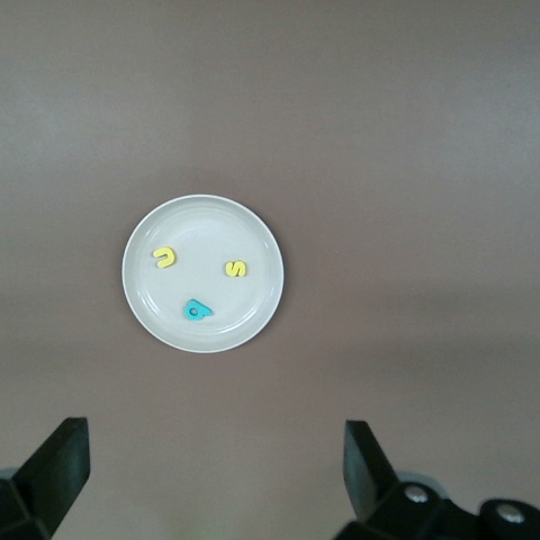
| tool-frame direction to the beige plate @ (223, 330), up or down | Down. |
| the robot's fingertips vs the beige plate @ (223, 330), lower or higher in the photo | Lower. |
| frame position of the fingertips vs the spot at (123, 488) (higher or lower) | Higher. |
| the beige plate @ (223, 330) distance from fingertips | 40.1 cm. |
